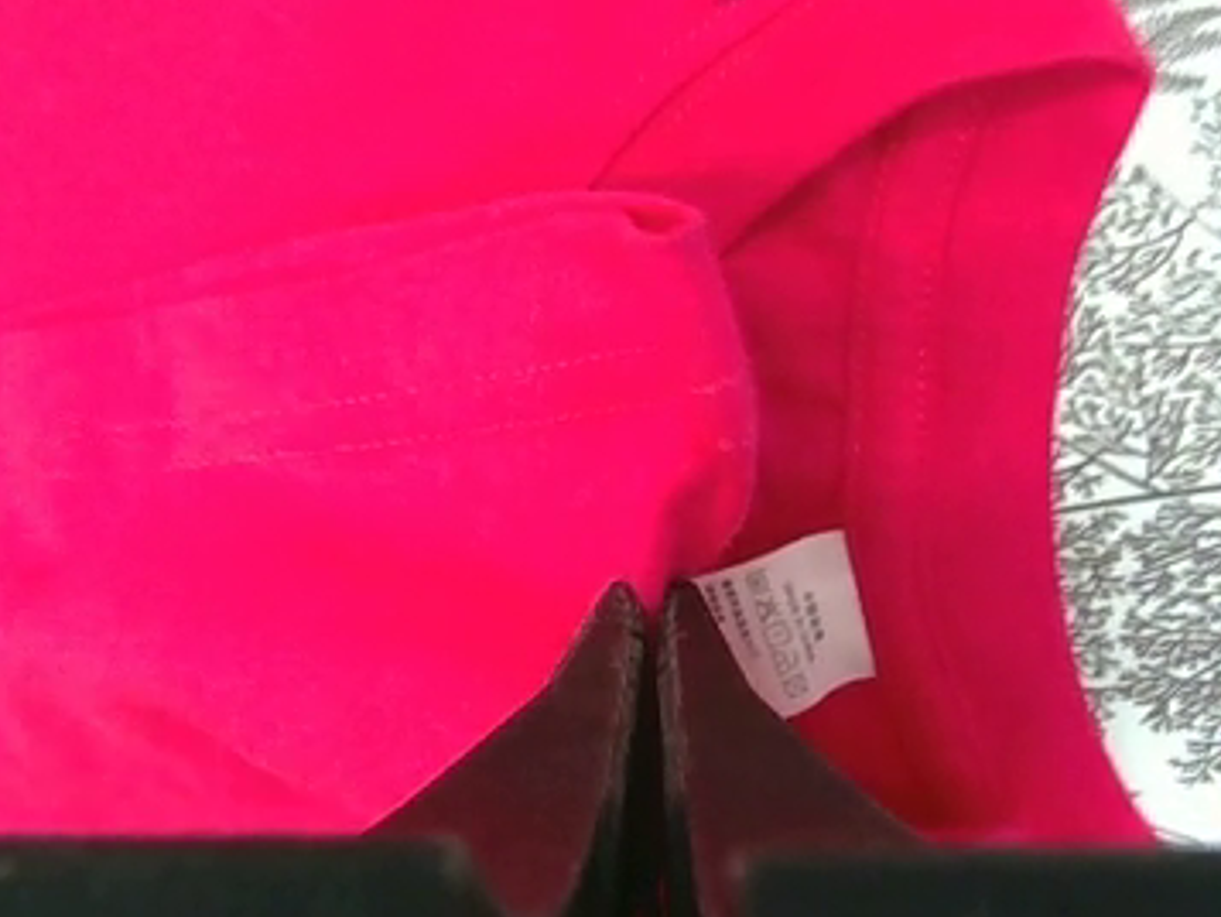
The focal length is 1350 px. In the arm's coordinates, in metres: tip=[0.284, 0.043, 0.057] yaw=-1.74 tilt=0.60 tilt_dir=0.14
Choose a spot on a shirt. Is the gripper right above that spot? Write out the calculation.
Shirt: pixel (258, 15)
Spot straight below the gripper: (696, 530)
Offset right in the picture: about -0.064 m
Offset up in the picture: about 0.063 m
Picture right, in the arm's axes = (cos(yaw), sin(yaw)) = (cos(-1.74), sin(-1.74)) = (-0.168, -0.986)
Picture up, in the arm's axes = (-sin(yaw), cos(yaw)) = (0.986, -0.168)
Move = offset right * picture right + offset up * picture up = -0.064 * (-0.168, -0.986) + 0.063 * (0.986, -0.168) = (0.073, 0.053) m
New position = tip + move = (0.284, 0.043) + (0.073, 0.053) = (0.357, 0.096) m
Distance to move = sqrt(0.073^2 + 0.053^2) = 0.090 m
Lined up (within 0.02 m)? 0.090 >= 0.02, so no
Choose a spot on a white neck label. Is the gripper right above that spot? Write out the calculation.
White neck label: pixel (788, 621)
Spot straight below the gripper: (696, 530)
Offset right in the picture: about 0.010 m
Offset up in the picture: about -0.019 m
Picture right, in the arm's axes = (cos(yaw), sin(yaw)) = (cos(-1.74), sin(-1.74)) = (-0.168, -0.986)
Picture up, in the arm's axes = (-sin(yaw), cos(yaw)) = (0.986, -0.168)
Move = offset right * picture right + offset up * picture up = 0.010 * (-0.168, -0.986) + (-0.019) * (0.986, -0.168) = (-0.020, -0.007) m
New position = tip + move = (0.284, 0.043) + (-0.020, -0.007) = (0.264, 0.036) m
Distance to move = sqrt((-0.020)^2 + (-0.007)^2) = 0.021 m
Lined up (within 0.02 m)? 0.021 >= 0.02, so no
